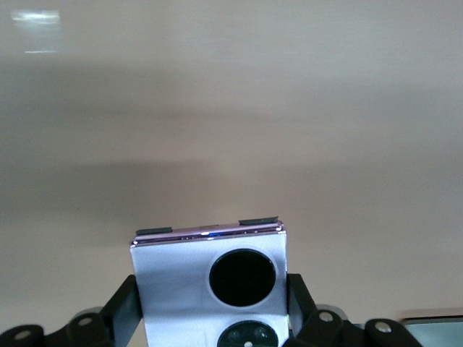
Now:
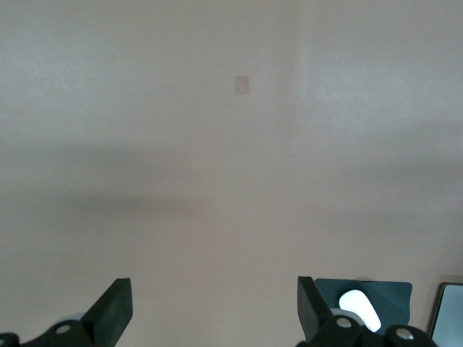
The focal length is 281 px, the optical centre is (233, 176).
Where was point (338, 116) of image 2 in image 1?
[257, 95]
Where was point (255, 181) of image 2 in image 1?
[119, 214]
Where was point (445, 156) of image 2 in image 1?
[433, 158]
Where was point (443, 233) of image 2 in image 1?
[415, 262]
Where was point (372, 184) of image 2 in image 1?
[317, 206]
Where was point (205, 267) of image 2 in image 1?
hidden
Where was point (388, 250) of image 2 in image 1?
[337, 290]
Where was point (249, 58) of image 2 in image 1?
out of view
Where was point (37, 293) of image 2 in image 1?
out of view
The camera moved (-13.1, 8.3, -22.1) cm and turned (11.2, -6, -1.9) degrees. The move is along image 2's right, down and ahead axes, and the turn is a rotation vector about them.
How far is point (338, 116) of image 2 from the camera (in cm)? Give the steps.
In image 1: (257, 95)
Lens distortion: small
Without the rotation = (257, 95) rotated by (-11.2, 6, 1.9) degrees = (287, 153)
Parallax in x = 287 - 338 = -51 px
Pixels from centre = 287 - 233 = 54 px
Depth = (focal length * move right - pixels from centre * move ahead) / parallax = (281 * (-13.1) - 54 * (-22.1)) / (-51) = (-3681.1 - (-1193.4)) / (-51) = -2487.7 / (-51) = 48.8 cm
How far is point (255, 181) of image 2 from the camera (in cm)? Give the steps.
In image 1: (119, 214)
Lens distortion: small
Without the rotation = (119, 214) rotated by (-11.2, 6, 1.9) degrees = (146, 266)
Parallax in x = 146 - 255 = -109 px
Pixels from centre = 146 - 233 = -87 px
Depth = (focal length * move right - pixels from centre * move ahead) / parallax = (281 * (-13.1) - (-87) * (-22.1)) / (-109) = (-3681.1 - 1922.7) / (-109) = -5603.8 / (-109) = 51.4 cm
